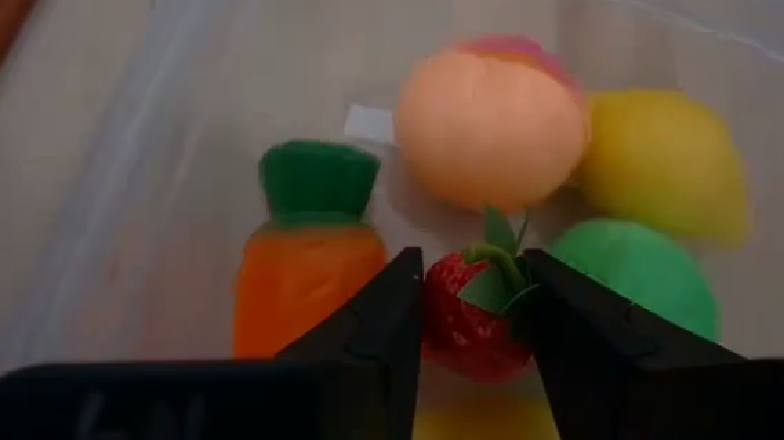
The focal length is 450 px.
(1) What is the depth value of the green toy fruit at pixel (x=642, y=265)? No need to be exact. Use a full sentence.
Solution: By my estimate, the green toy fruit at pixel (x=642, y=265) is 11 cm from the camera.
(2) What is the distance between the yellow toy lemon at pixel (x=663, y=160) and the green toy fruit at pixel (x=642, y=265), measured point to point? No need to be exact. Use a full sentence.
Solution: The straight-line distance between the yellow toy lemon at pixel (x=663, y=160) and the green toy fruit at pixel (x=642, y=265) is 3 cm.
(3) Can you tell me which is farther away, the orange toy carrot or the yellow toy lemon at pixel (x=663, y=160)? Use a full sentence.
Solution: Of the orange toy carrot and the yellow toy lemon at pixel (x=663, y=160), the one with the larger depth is the yellow toy lemon.
